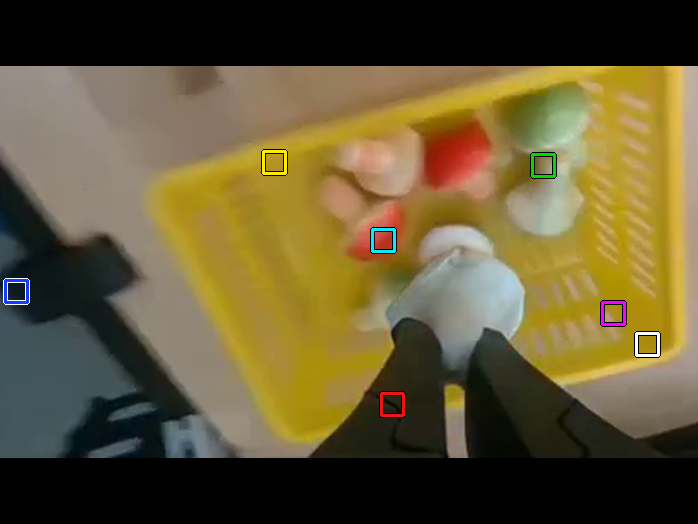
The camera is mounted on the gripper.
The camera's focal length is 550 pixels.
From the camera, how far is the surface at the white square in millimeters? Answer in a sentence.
It's about 188 millimetres away.
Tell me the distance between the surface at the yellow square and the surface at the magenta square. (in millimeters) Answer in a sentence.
It's about 142 millimetres.
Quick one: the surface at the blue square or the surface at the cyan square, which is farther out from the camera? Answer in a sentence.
The surface at the blue square is the farther one.
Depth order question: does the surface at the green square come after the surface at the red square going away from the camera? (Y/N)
Y
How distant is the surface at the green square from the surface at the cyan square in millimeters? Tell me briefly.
Roughly 65 millimetres in a straight line.
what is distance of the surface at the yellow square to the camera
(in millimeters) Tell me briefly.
Somewhere near 213 millimetres.
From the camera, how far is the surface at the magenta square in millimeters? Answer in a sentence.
The camera is 202 millimetres from the surface at the magenta square.
